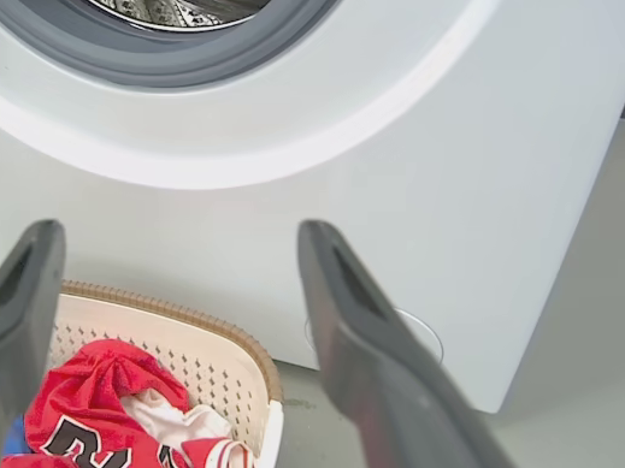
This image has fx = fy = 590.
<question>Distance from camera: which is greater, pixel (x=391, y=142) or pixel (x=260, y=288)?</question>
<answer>pixel (x=260, y=288)</answer>
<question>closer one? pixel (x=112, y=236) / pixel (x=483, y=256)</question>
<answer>pixel (x=483, y=256)</answer>
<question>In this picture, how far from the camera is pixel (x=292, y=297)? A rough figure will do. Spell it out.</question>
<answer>fifty-three centimetres</answer>
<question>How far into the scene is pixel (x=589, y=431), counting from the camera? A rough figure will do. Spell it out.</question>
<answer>sixty-one centimetres</answer>
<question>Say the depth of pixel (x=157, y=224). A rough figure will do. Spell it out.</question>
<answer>fifty centimetres</answer>
